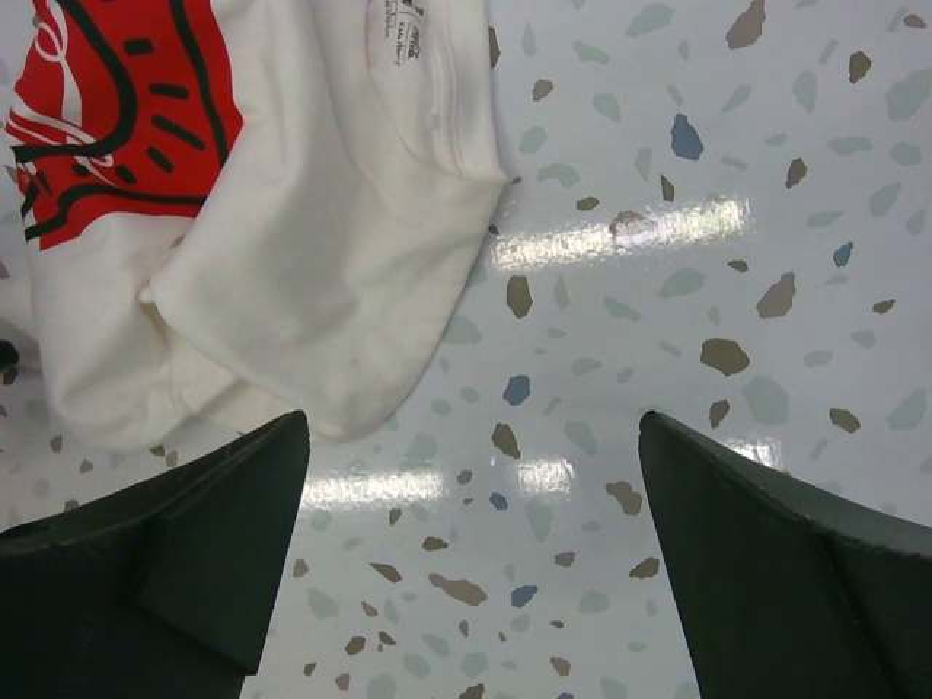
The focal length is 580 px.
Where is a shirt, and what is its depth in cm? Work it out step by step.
Location: (321, 264)
Opposite edges: (24, 224), (487, 224)
Apparent size = 487 - 24 = 463 px
Real size ~ 23.2 cm
Depth = focal length * real size / apparent size = 580 * 23.2 / 463 = 29.1 cm
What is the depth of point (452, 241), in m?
0.281
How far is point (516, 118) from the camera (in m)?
0.271
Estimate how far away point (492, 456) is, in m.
0.285
